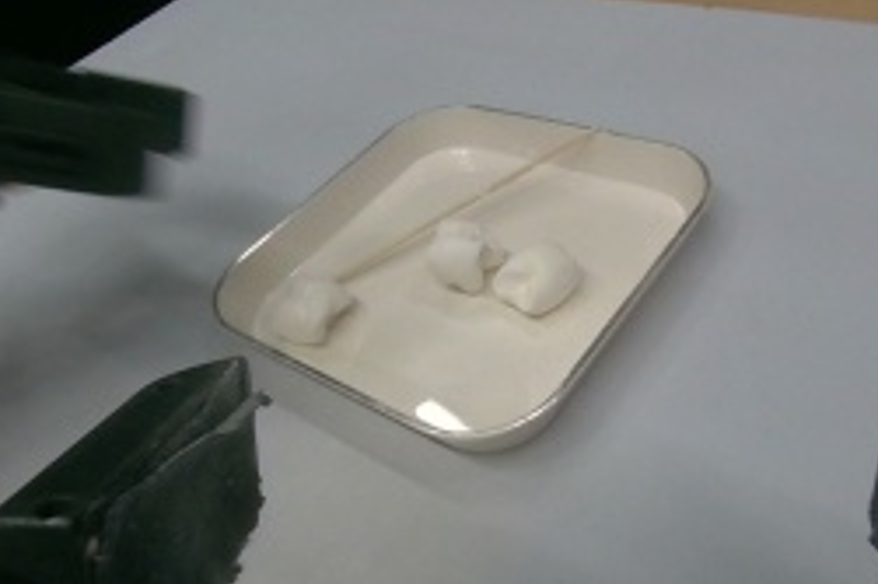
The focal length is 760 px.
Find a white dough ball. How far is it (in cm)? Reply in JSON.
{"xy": [536, 278], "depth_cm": 25.9}
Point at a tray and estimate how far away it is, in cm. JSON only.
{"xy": [466, 368], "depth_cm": 25.6}
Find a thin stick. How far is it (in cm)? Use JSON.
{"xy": [404, 243], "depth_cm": 31.0}
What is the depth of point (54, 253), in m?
0.367
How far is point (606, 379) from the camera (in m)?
0.243
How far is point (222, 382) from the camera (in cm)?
8.5
